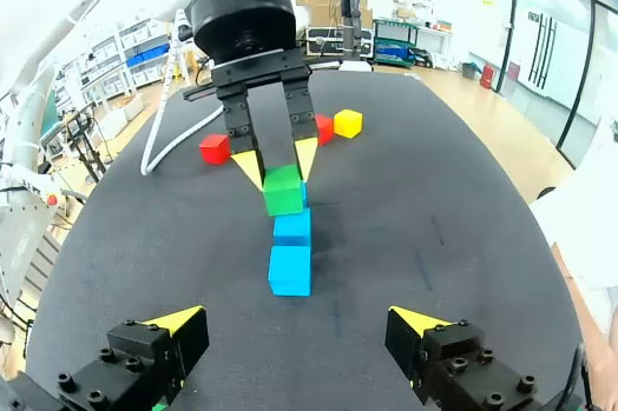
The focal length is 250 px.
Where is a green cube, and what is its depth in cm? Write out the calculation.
Location: (283, 197)
Opposite edges: (280, 167), (285, 213)
Apparent size = sqrt((285 - 280)^2 + (213 - 167)^2) = 46 px
Real size ≈ 3.9 cm
Distance from the camera = focal length * real size / apparent size = 250 * 3.9 / 46 = 21.2 cm
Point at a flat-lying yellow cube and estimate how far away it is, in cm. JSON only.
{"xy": [349, 120], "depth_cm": 32.7}
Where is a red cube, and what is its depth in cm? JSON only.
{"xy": [216, 146], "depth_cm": 29.5}
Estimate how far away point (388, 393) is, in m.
0.141
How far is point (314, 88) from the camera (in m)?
0.478
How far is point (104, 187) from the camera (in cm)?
30.8
